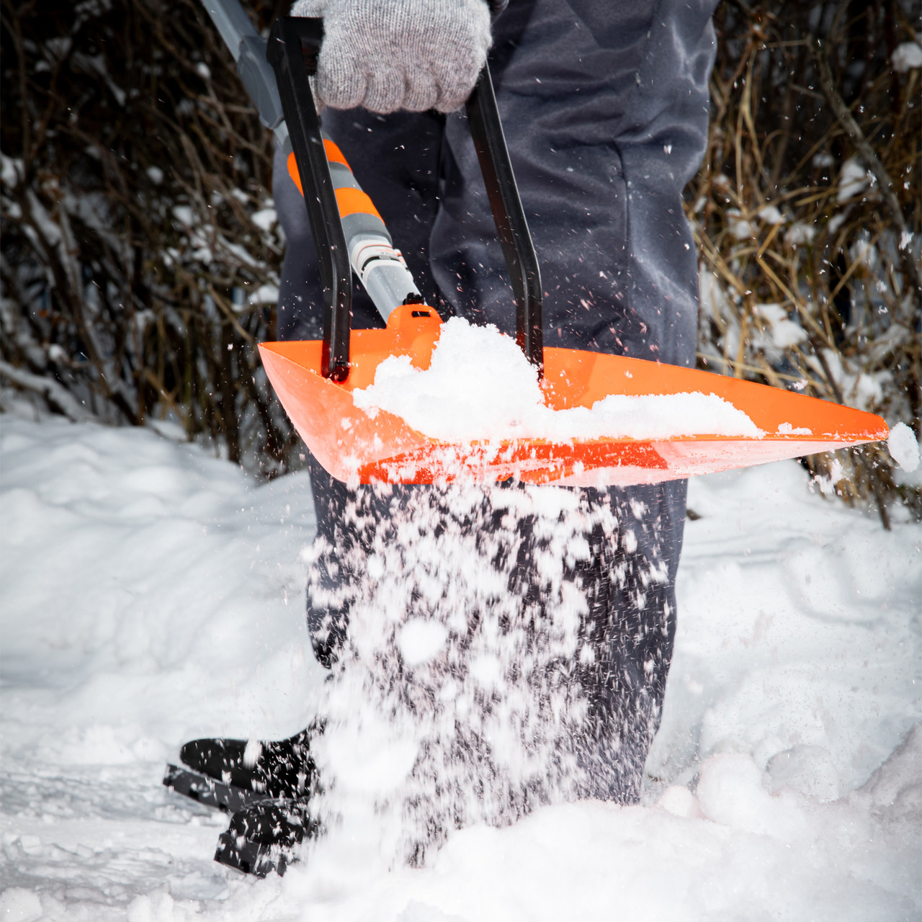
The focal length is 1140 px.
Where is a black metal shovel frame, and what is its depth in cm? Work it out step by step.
Pixel: (323, 207)
Opposite edges: (266, 52), (542, 371)
Span in the image = √((542 - 266)² + (371 - 52)²) = 422 px
Actual span ≈ 27.0 cm
Depth = focal length · actual span / span in the image = 1140 · 27.0 / 422 = 72.9 cm
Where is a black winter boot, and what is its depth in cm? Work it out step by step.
Pixel: (244, 770)
Opposite edges: (163, 777), (312, 764)
Span in the image = √((312 - 163)² + (777 - 764)²) = 150 px
Actual span ≈ 11.7 cm
Depth = focal length · actual span / span in the image = 1140 · 11.7 / 150 = 88.9 cm
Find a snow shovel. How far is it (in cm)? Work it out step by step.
Pixel: (417, 336)
Opposite edges: (209, 9), (882, 438)
Span in the image = √((882 - 209)² + (438 - 9)²) = 798 px
Actual span ≈ 50.9 cm
Depth = focal length · actual span / span in the image = 1140 · 50.9 / 798 = 72.7 cm
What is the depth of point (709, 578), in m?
1.105
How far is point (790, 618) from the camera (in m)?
1.053
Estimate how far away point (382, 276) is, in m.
0.782
